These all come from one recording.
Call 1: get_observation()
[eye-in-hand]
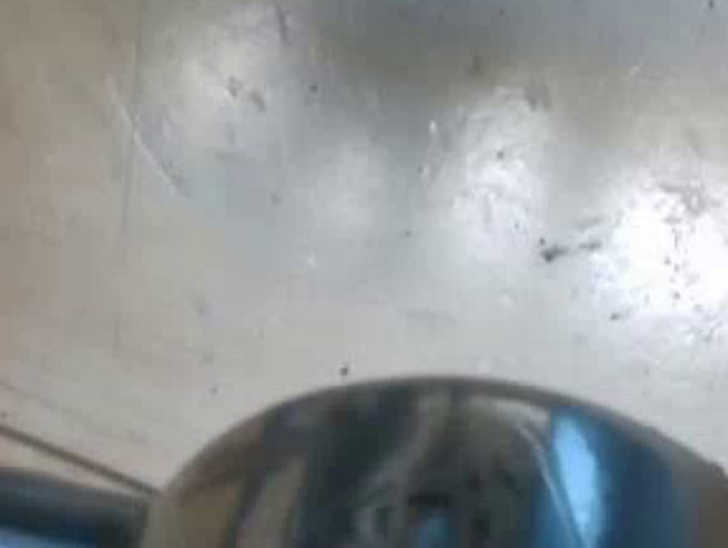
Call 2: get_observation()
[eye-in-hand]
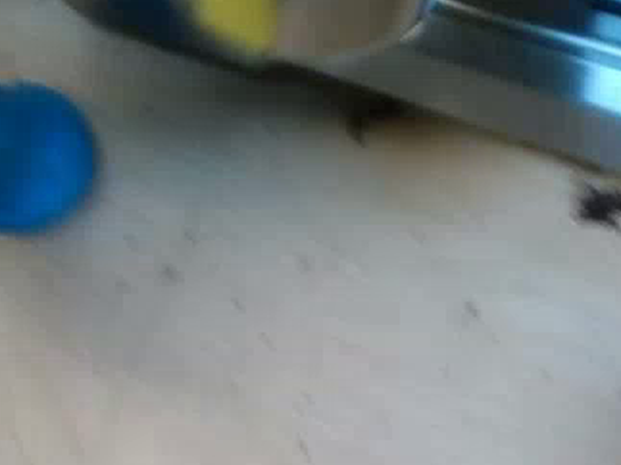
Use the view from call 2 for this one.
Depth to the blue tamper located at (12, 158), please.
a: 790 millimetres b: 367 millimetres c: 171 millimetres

b

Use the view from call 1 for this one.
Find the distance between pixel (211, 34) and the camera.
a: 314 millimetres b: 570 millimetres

a

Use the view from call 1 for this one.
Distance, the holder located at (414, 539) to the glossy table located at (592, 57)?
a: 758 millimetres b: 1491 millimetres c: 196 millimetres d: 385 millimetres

c

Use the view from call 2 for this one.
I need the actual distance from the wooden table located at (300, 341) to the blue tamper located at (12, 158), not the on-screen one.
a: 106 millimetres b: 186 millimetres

a

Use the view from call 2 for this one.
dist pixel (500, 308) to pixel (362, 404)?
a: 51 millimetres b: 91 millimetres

a

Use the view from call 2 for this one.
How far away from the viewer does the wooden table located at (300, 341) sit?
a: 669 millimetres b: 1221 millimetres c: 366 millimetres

c

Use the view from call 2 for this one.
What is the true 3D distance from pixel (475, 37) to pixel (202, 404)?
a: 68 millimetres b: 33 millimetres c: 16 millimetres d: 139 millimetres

d

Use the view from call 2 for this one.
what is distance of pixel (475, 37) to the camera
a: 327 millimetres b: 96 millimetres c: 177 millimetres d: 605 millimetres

a

